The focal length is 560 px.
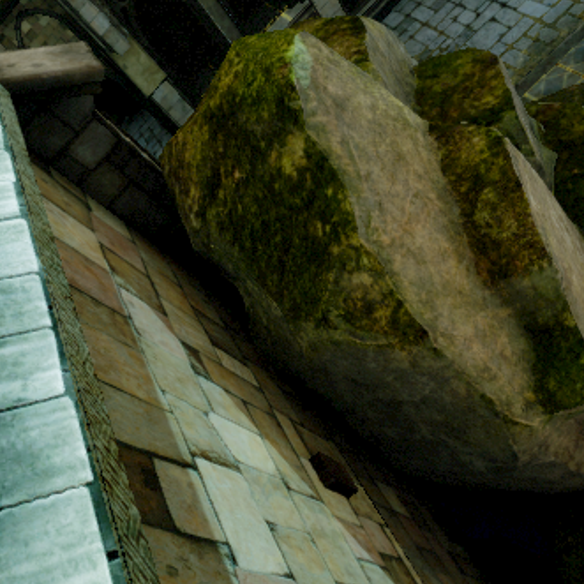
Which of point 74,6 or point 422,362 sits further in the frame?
point 74,6

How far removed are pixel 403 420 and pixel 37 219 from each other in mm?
3490

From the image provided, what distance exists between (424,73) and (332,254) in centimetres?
351

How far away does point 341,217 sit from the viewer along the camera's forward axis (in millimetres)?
4494

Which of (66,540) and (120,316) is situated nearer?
(66,540)

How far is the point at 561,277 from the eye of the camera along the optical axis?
4860mm

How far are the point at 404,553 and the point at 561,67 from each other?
49.3ft

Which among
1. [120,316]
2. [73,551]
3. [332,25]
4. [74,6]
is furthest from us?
[74,6]

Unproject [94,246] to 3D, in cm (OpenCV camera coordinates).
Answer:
(-170, -36, 495)

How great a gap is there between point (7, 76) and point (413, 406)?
450cm

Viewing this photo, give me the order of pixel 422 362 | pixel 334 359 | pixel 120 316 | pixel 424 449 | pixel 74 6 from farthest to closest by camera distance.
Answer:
pixel 74 6
pixel 424 449
pixel 334 359
pixel 422 362
pixel 120 316

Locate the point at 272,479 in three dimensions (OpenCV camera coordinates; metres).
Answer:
(-0.15, 1.46, 4.18)

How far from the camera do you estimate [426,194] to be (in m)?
4.97

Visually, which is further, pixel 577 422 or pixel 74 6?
pixel 74 6

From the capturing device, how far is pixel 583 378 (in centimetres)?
480

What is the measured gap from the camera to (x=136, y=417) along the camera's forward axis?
128 inches

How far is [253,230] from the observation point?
16.4 feet

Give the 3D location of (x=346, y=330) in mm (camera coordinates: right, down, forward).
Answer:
(445, 350, 4636)

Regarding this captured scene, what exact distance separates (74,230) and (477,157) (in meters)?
3.52

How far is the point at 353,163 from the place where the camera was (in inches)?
181

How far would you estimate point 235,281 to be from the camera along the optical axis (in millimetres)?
5677

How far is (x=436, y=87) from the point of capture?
22.4 ft

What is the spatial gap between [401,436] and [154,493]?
320 centimetres
